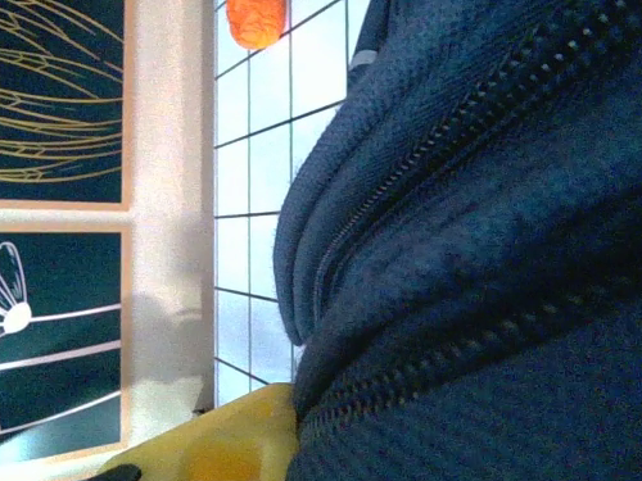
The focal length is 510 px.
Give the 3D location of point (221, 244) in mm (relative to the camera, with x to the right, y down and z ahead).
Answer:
(-139, 5, 702)

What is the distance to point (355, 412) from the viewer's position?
0.241ft

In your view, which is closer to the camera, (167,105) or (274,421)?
(274,421)

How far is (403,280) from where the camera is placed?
0.236 feet

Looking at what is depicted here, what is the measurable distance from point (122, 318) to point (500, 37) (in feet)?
2.424

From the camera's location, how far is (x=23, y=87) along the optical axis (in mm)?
652

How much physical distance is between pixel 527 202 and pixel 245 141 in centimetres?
59.7

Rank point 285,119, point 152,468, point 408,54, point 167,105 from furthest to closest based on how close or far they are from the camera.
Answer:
point 167,105, point 285,119, point 408,54, point 152,468

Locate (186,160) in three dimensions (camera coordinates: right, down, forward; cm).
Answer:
(-21.0, -12.5, 78.1)

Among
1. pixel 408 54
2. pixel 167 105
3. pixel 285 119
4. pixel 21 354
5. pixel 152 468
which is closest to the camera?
pixel 152 468

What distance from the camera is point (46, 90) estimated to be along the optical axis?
0.668 meters

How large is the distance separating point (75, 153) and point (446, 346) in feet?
2.403

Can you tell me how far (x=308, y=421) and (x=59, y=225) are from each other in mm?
705

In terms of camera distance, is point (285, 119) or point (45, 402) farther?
point (45, 402)

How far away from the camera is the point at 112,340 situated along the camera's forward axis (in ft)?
2.372

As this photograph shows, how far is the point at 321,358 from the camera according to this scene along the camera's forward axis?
0.271 feet

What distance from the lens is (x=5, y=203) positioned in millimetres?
642

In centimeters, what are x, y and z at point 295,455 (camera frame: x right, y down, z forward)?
(-0.3, 2.8, 6.7)

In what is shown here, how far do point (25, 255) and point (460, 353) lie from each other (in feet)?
2.360

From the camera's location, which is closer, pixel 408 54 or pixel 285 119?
pixel 408 54

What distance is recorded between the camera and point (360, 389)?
7.6cm

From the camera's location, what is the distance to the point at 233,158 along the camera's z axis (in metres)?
0.670

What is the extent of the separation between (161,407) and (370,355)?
77.0 cm
